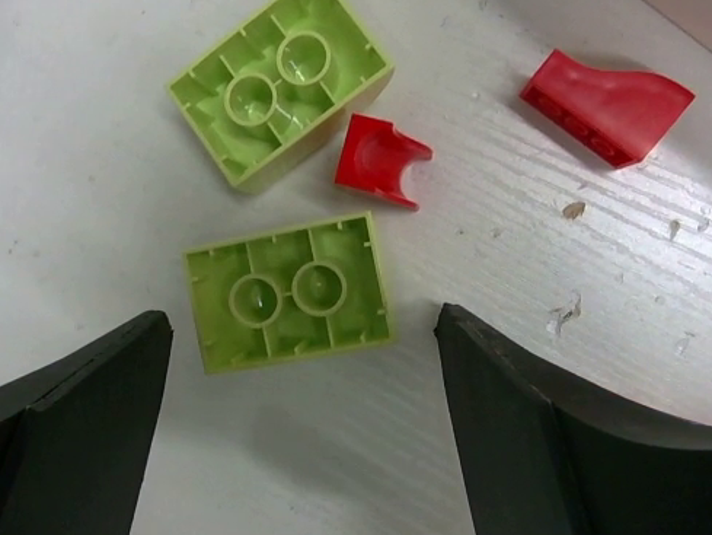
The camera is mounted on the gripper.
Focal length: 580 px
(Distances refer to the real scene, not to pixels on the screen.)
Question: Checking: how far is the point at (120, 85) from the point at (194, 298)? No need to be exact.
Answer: approx. 0.07 metres

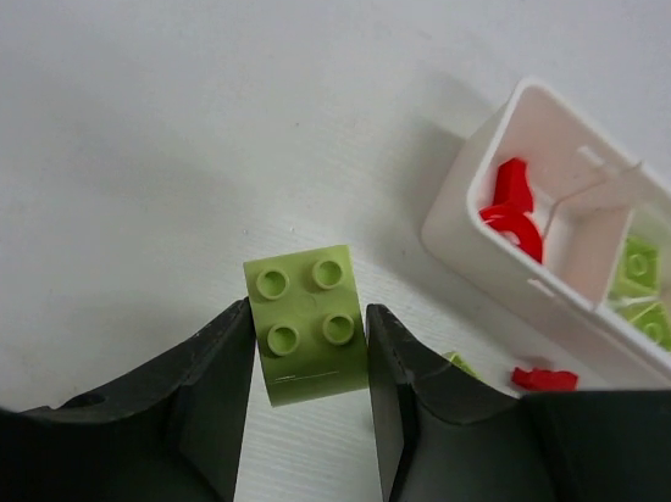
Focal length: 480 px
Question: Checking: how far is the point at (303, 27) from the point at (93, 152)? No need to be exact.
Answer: approx. 0.14 metres

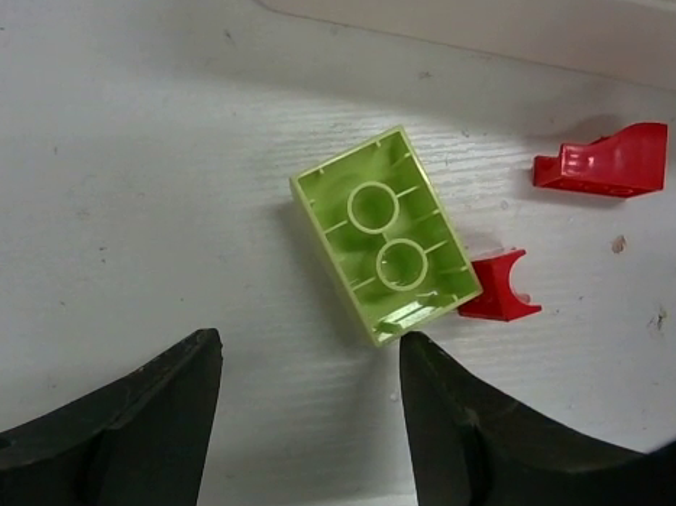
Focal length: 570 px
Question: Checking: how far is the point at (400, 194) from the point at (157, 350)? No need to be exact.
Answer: approx. 0.08 metres

